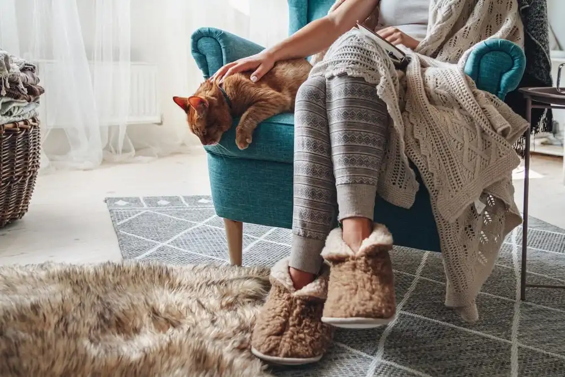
the fuzzy sheepskin slipper @ [292, 320] real width = 0.14 m
the orange tabby cat @ [243, 102] real width = 0.16 m
length (the side table leg @ [525, 206]) = 0.44 m
the radiator @ [112, 110] depth (from camera) = 3.39 m
